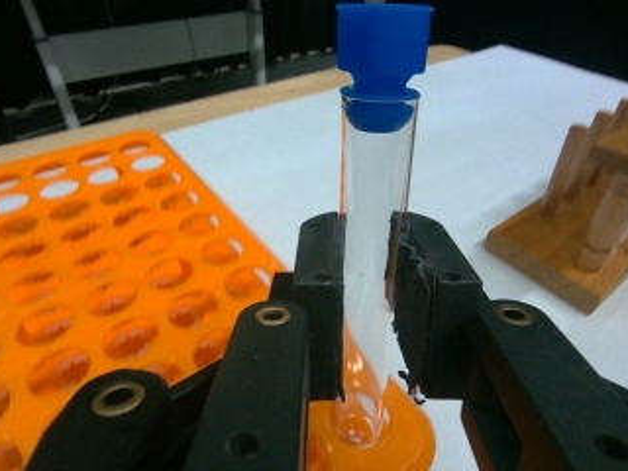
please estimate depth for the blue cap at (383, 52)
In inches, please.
2.3 inches
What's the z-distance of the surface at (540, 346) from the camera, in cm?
6.3 centimeters
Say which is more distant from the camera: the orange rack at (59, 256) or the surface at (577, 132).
the surface at (577, 132)
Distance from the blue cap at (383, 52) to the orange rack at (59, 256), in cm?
17.0 centimeters
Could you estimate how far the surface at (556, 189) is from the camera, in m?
0.252 meters
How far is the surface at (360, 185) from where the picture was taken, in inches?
2.8 inches
